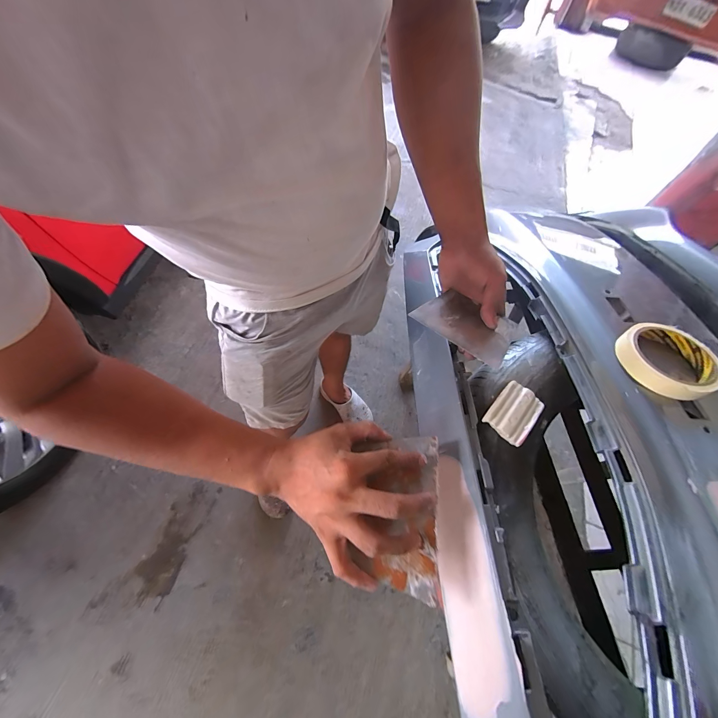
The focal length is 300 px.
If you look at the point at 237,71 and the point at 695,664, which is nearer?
the point at 237,71

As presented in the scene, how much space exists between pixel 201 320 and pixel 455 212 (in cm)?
135.6

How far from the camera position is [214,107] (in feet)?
0.604

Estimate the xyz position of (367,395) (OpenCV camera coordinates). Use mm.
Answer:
(38, 157, 1295)

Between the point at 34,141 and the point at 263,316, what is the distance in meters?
0.303

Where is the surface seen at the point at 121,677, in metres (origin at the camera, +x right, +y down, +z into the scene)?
(-0.681, 0.911, 0.869)

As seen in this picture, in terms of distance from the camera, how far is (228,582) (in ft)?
3.196

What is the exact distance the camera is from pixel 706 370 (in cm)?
34.2

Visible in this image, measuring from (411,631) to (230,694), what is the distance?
0.541m

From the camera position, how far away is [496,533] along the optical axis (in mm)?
300

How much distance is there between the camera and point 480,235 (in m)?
0.368

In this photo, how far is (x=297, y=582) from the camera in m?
0.972

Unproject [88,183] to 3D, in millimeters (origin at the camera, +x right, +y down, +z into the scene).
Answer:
(-162, -105, 182)

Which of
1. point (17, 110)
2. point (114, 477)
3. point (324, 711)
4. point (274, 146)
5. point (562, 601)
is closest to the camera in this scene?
point (17, 110)

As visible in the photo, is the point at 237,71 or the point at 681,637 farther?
the point at 681,637

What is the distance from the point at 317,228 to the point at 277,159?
7.4 centimetres

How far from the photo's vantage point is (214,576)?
0.986 metres

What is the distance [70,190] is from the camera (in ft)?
0.599

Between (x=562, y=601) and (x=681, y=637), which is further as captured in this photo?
(x=562, y=601)

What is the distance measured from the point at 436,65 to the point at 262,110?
0.686 ft

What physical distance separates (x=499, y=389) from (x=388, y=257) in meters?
0.299

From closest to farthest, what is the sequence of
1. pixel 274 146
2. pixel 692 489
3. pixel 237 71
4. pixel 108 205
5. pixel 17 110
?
pixel 17 110
pixel 237 71
pixel 108 205
pixel 274 146
pixel 692 489

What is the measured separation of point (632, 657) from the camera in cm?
39.4
